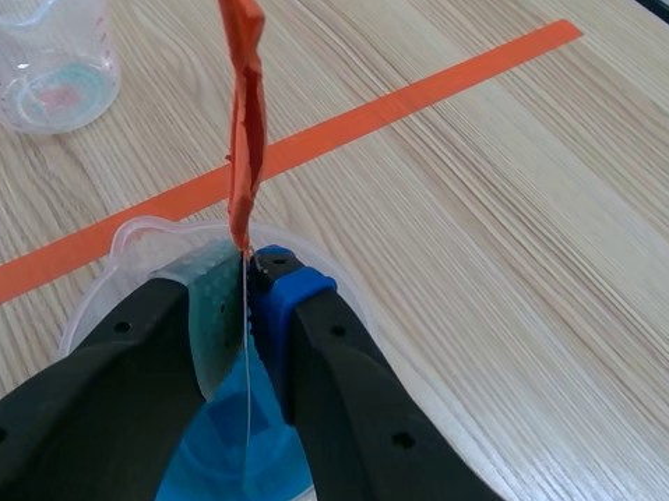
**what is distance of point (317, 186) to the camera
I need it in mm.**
300 mm

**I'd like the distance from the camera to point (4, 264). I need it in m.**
0.26 m

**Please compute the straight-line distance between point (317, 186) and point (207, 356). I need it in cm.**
20 cm

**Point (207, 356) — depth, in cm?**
11 cm

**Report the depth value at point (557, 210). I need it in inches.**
12 in

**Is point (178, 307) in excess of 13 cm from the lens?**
No

